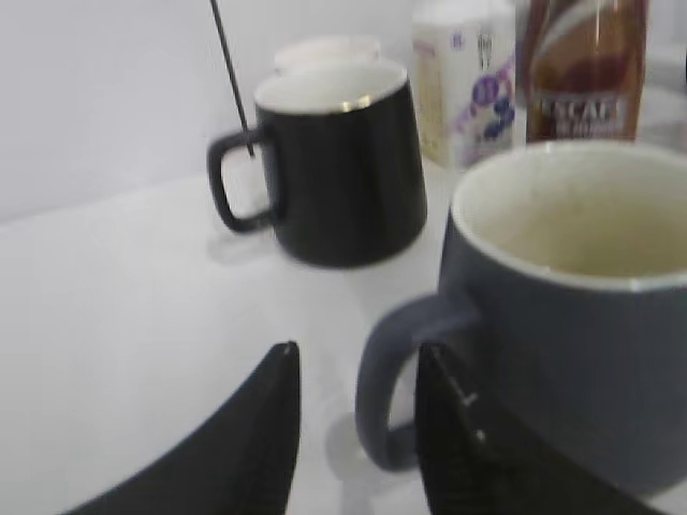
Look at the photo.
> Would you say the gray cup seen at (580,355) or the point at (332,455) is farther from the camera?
The point at (332,455)
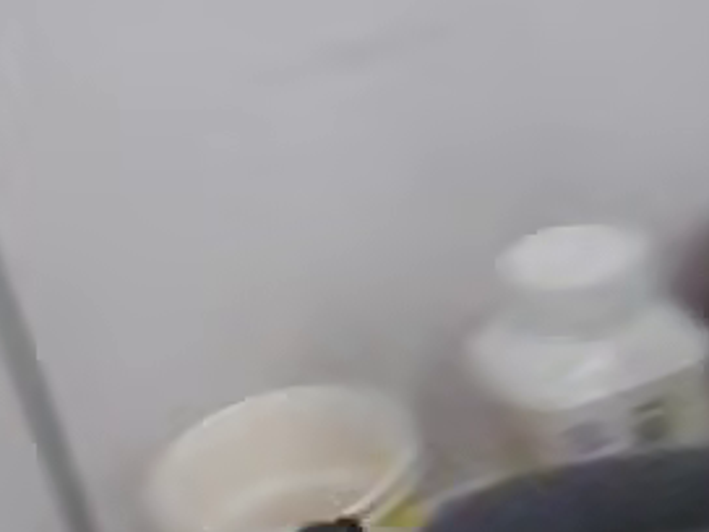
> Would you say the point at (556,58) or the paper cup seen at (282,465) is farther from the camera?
The point at (556,58)
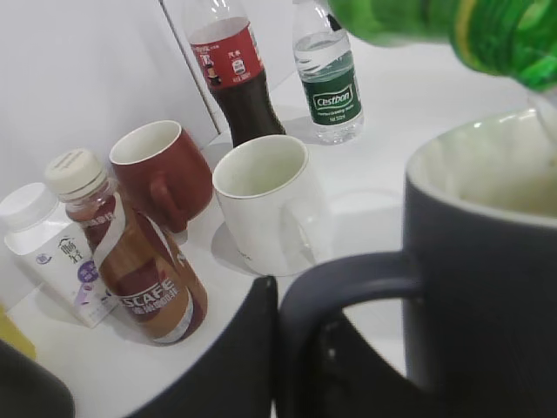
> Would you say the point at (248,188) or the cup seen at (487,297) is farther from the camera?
The point at (248,188)
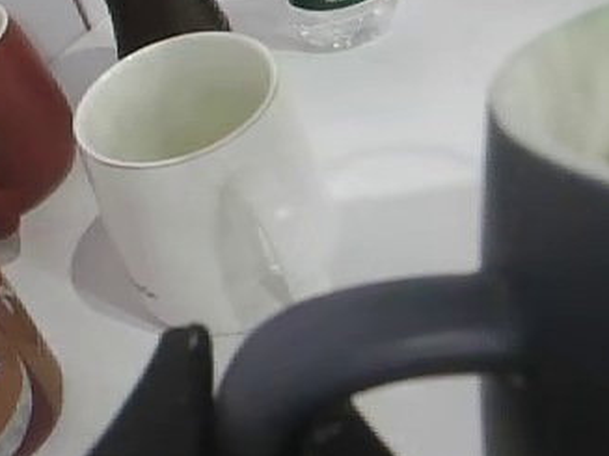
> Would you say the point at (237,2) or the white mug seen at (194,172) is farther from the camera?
The point at (237,2)
